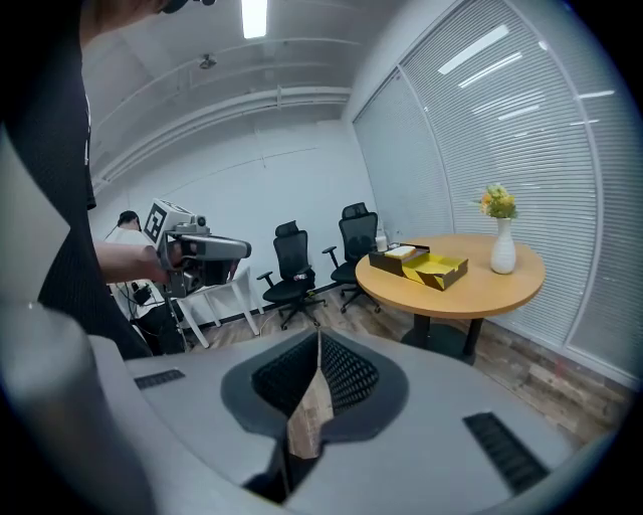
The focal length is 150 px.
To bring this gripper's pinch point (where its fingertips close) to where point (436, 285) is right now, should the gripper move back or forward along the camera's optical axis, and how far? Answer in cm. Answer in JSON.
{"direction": "forward", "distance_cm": 34.4}

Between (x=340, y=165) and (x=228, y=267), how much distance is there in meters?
2.283

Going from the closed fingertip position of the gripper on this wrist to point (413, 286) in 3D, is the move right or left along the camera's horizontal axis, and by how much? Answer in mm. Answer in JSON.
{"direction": "right", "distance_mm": 354}

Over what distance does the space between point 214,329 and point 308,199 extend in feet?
7.785

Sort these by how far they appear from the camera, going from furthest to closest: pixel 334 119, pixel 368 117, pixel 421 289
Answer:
1. pixel 334 119
2. pixel 368 117
3. pixel 421 289

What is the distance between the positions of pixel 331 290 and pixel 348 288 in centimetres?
27.4

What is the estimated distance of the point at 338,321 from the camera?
1551 mm

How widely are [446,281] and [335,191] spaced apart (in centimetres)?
194.2

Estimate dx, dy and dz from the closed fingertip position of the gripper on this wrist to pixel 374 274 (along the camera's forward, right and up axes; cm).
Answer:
(62.5, 26.6, -4.7)

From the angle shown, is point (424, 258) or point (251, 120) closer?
point (424, 258)

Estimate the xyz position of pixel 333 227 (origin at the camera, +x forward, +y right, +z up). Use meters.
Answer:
(2.146, 0.151, 0.379)

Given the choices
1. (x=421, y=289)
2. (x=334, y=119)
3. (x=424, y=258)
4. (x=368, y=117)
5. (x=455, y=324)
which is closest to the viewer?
(x=421, y=289)

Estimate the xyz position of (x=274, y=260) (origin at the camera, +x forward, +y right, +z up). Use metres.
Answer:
(2.053, -0.665, -0.081)

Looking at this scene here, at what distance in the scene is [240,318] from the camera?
2.031 m

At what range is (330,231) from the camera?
214.6cm

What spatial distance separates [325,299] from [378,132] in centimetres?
221.2

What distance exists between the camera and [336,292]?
2.181m

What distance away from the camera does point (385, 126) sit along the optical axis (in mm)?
1331

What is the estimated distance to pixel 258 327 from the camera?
174.4 centimetres

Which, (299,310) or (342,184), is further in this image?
(342,184)

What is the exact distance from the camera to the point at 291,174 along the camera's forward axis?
6.371 feet

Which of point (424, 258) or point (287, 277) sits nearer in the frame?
point (424, 258)

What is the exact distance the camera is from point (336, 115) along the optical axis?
194.4cm

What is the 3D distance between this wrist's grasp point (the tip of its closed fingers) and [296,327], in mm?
1696

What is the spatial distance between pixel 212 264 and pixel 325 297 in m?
2.001

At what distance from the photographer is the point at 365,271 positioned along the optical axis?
0.797 meters

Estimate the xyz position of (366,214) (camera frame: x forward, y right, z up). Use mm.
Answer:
(1757, 528, 477)
